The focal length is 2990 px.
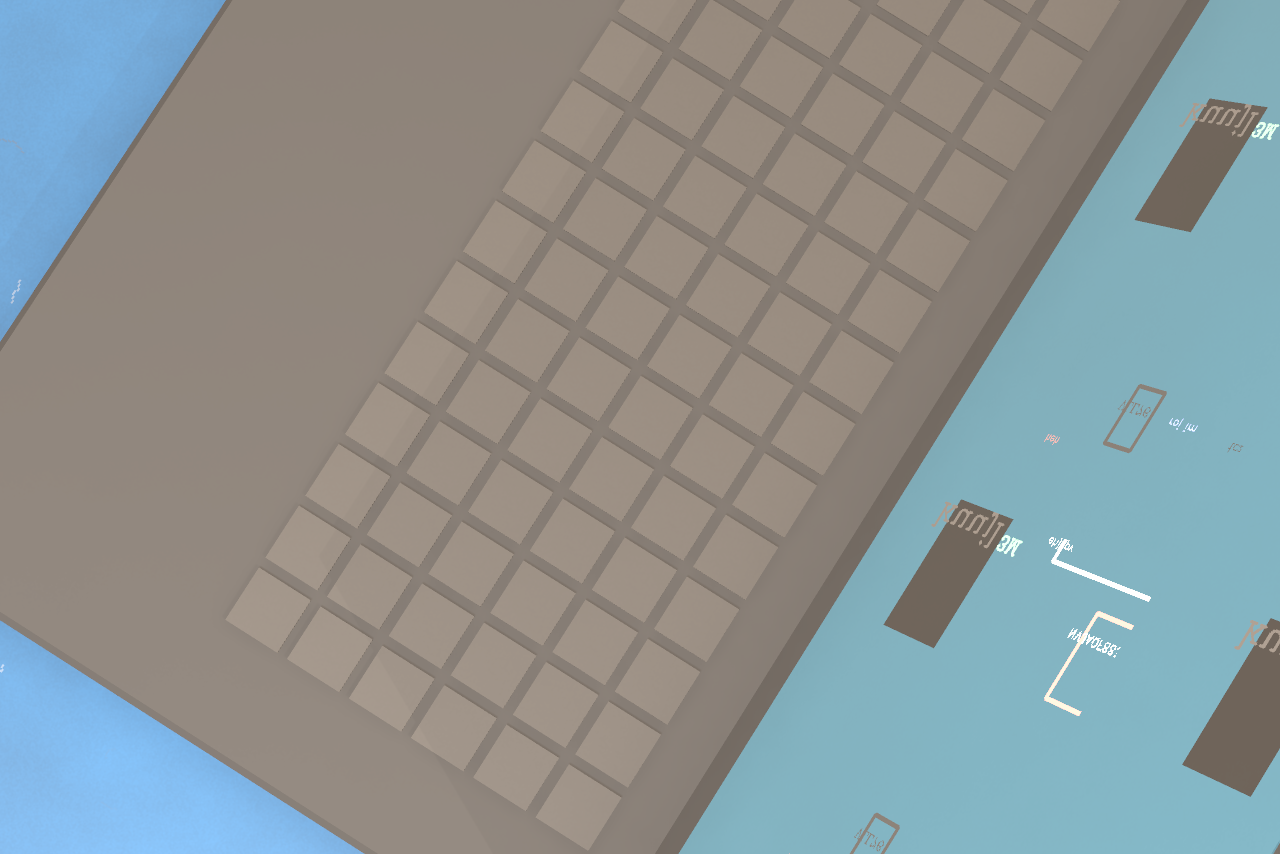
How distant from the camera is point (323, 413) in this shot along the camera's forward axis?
779 mm

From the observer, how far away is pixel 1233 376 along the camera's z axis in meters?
0.695

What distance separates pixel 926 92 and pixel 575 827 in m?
0.213

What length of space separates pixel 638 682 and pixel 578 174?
0.134 m

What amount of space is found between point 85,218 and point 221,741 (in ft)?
0.466

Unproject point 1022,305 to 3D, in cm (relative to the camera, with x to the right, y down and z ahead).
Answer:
(9.9, -3.1, 77.2)

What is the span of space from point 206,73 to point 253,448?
0.330ft

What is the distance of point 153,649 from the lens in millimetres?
772

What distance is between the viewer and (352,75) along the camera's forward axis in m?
0.790

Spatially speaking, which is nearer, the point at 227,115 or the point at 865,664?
the point at 865,664

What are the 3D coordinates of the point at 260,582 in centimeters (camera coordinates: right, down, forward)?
(-9.8, 4.0, 77.3)

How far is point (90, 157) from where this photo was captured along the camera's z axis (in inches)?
31.48

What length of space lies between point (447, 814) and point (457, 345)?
0.399 feet

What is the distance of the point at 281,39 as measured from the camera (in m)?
0.791

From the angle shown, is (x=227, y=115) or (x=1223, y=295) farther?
(x=227, y=115)

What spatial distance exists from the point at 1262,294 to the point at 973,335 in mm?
99

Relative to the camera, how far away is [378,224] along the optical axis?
785 mm

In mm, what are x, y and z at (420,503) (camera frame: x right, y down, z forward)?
(-57, 20, 775)

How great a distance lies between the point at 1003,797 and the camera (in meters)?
0.676

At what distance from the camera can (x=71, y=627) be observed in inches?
30.43
